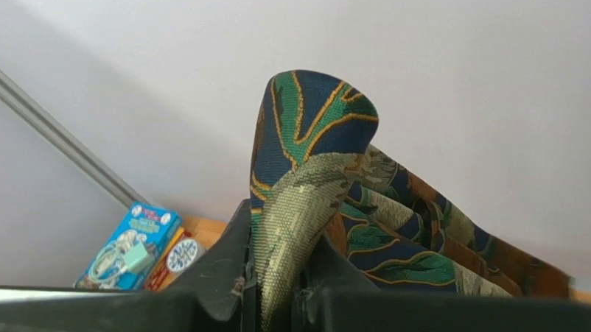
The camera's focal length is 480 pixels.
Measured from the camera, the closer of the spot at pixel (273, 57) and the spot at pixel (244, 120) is the spot at pixel (273, 57).
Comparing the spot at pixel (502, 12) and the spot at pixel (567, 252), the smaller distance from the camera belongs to the spot at pixel (502, 12).
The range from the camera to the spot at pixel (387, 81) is 40.9 centimetres.
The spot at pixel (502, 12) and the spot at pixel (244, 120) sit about 32.1 centimetres from each other.
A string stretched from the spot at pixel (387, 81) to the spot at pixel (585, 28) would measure 15.2 centimetres.
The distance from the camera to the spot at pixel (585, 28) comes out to 29.8 centimetres.
